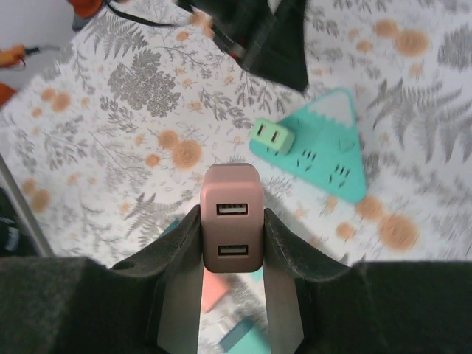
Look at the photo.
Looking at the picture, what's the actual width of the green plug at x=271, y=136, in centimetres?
2.8

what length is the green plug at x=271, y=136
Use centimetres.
4.7

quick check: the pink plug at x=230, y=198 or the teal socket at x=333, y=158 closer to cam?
pink plug

